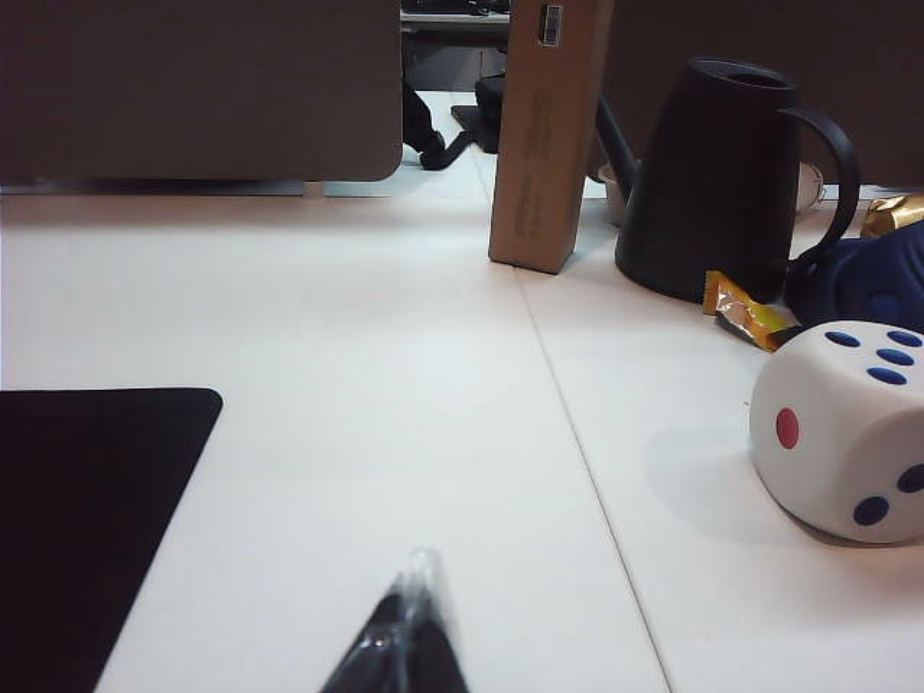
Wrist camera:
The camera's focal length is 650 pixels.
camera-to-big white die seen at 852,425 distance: 28 centimeters.
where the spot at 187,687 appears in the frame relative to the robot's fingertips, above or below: Below.
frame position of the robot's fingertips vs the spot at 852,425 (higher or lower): Lower.
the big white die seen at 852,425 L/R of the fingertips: Right.
